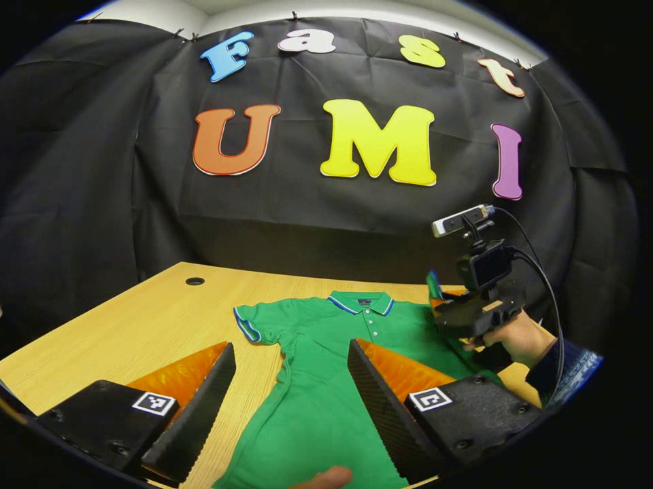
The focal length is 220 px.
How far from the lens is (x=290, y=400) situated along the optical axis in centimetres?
20.6

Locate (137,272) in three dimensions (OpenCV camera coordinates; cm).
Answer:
(-71.2, 12.2, 59.5)

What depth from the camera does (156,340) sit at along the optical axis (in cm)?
25.1

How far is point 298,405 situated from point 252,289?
1.180ft

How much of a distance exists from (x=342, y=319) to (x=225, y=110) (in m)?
0.757

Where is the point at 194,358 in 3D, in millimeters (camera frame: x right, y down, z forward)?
(-76, 78, 96)

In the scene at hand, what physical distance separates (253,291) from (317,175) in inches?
15.08

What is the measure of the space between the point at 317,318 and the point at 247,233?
13.53 inches

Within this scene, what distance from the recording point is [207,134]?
53.4 cm

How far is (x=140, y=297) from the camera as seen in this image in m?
0.353

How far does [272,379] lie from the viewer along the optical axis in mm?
241

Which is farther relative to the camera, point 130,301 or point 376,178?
point 376,178

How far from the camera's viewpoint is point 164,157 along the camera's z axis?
1.704 feet

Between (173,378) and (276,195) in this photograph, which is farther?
(276,195)

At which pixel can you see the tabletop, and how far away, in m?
(136, 326), 0.262 m

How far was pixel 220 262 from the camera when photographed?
2.039 ft

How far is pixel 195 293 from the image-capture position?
0.440 meters

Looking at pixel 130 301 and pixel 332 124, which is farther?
pixel 332 124
